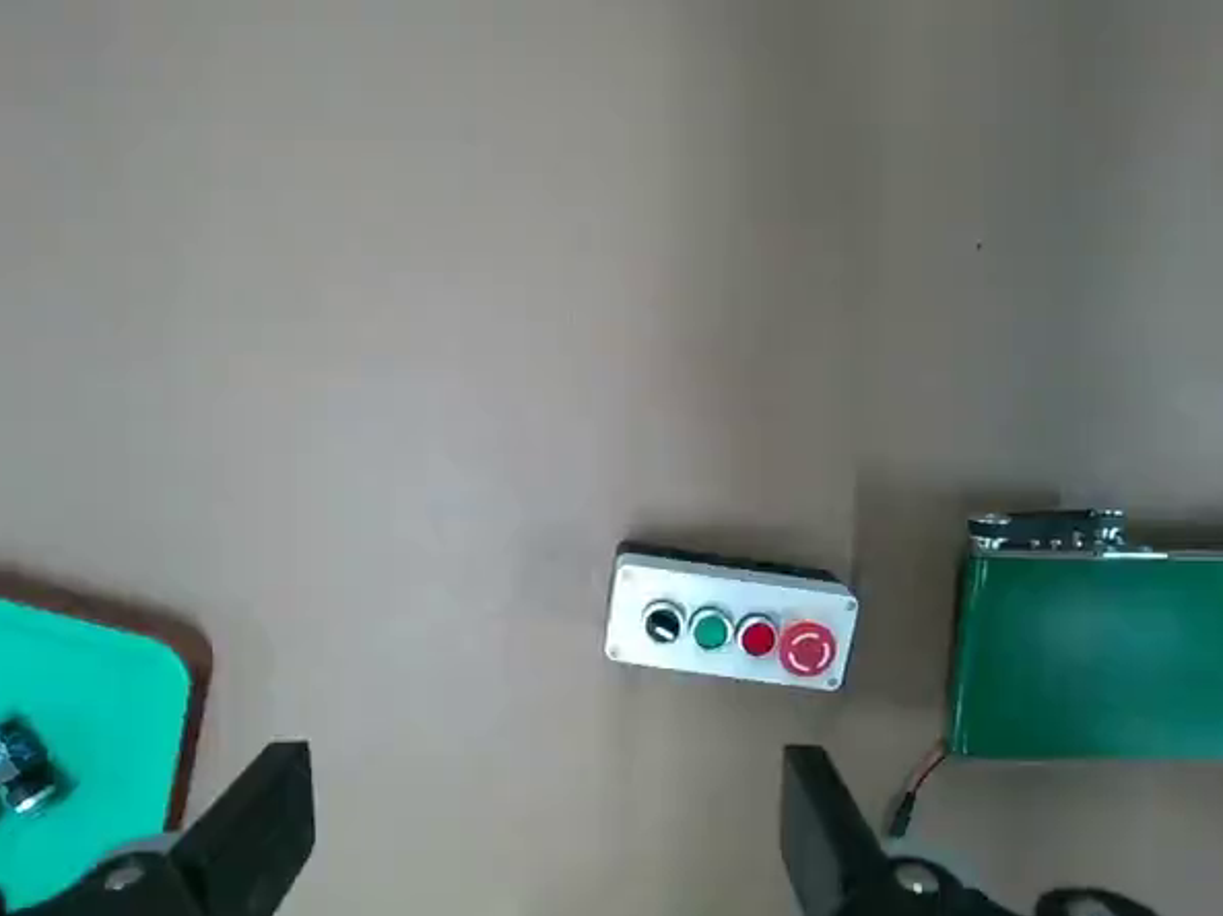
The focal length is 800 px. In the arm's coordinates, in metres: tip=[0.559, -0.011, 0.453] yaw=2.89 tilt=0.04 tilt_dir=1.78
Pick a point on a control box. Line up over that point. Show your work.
Control box: pixel (735, 619)
Spot straight below the gripper: (583, 466)
Gap right in the image ≈ 0.106 m
Gap up in the image ≈ -0.099 m
Image right, in the arm's axes = (cos(yaw), sin(yaw)) = (cos(2.89), sin(2.89)) = (-0.969, 0.249)
Image up, in the arm's axes = (-sin(yaw), cos(yaw)) = (-0.249, -0.969)
Move = gap right × image right + gap up × image up = 0.106 × (-0.969, 0.249) + (-0.099) × (-0.249, -0.969) = (-0.078, 0.122) m
Goal = tip + move = (0.559, -0.011) + (-0.078, 0.122) = (0.481, 0.111) m
Distance to move = √((-0.078)² + 0.122²) = 0.145 m
Lined up to begin with (within 0.02 m)? 0.145 ≥ 0.02, so no
